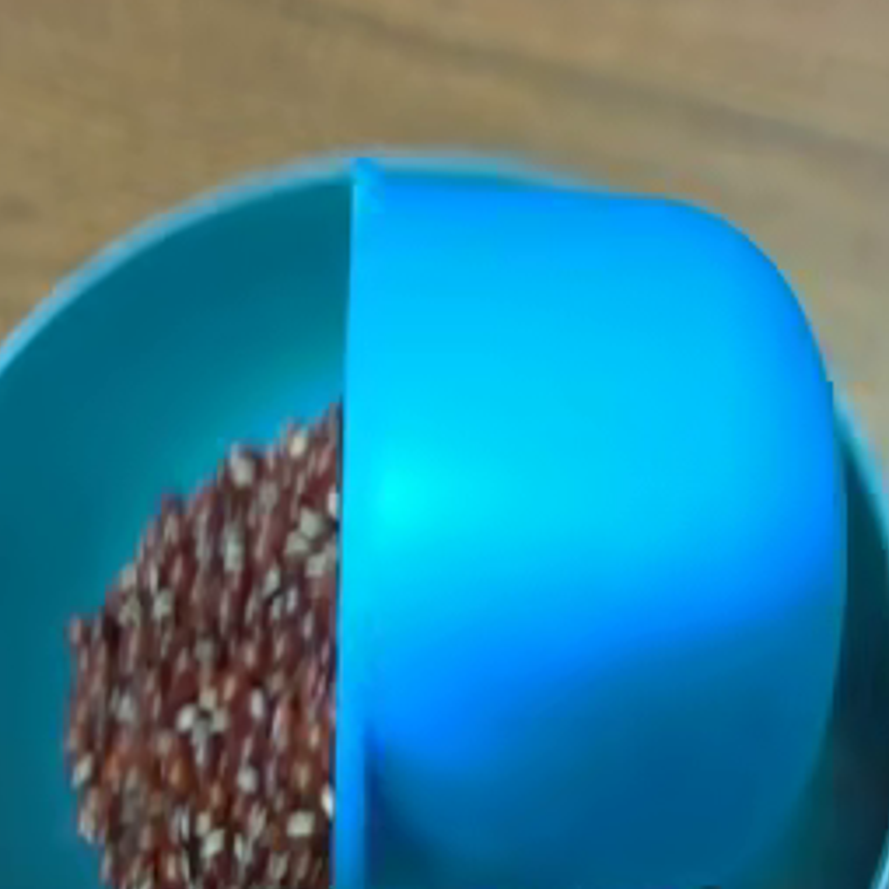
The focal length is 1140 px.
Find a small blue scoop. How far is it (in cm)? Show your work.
Pixel: (589, 523)
Edge pixels: (340, 533), (840, 551)
Span in pixels = √((840 − 340)² + (551 − 533)²) = 500 px
Actual span ≈ 4.5 cm
Depth = focal length × actual span ÷ span in pixels = 1140 × 4.5 ÷ 500 = 10.3 cm
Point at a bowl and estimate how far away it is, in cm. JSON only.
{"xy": [169, 355], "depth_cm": 22.0}
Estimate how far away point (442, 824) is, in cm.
10.2
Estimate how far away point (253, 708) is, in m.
0.23
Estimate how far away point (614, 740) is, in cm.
9.9
